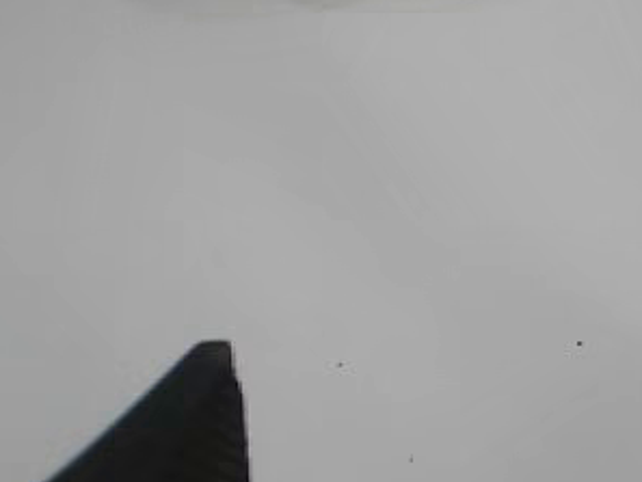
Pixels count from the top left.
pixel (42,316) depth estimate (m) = 0.494
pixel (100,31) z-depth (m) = 0.514
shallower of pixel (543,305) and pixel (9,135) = pixel (543,305)
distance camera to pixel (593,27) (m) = 0.462
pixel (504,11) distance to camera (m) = 0.472
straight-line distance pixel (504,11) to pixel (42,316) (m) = 0.246
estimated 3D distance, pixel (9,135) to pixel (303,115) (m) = 0.137
